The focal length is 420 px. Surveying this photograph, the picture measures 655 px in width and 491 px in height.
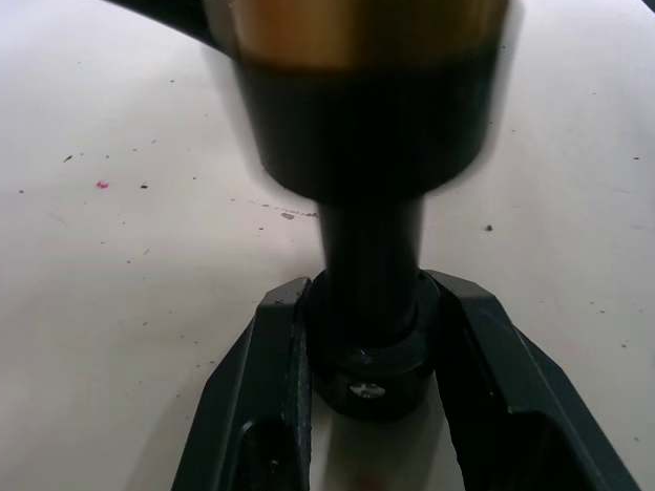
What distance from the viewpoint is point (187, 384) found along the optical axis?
0.097 m

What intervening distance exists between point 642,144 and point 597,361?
0.103 metres

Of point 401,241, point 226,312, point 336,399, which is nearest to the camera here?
point 401,241

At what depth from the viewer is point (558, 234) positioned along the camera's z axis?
0.417 feet

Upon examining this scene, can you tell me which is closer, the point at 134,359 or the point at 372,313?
the point at 372,313

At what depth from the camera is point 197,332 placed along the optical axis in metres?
0.107

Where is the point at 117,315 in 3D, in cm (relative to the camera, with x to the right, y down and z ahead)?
(-5.7, 1.9, 11.2)

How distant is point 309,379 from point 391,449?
2.5 centimetres

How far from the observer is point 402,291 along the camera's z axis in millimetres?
70

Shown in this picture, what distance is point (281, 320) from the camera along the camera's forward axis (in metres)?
0.072

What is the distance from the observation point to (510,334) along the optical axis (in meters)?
0.067

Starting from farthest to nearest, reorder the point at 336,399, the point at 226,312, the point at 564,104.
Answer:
the point at 564,104 > the point at 226,312 > the point at 336,399

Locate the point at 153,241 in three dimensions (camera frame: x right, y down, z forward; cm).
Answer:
(-5.5, -0.1, 13.0)

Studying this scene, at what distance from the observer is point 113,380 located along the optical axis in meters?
0.099

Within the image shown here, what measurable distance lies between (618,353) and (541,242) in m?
0.037

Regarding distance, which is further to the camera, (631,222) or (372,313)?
(631,222)

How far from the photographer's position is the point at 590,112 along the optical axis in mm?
170

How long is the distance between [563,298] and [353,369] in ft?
0.233

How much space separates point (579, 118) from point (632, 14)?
0.386 feet

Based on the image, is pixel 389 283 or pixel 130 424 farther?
pixel 130 424

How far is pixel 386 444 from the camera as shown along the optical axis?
0.286 ft

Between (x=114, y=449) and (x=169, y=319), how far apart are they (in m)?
0.033

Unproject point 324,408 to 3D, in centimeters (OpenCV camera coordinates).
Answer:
(-0.1, 3.7, 9.3)
